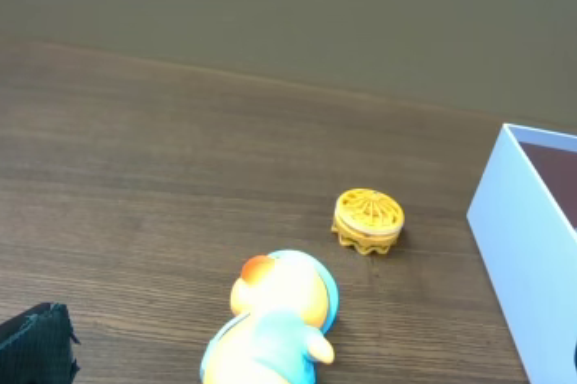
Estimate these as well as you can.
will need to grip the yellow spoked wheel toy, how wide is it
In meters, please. 0.048 meters
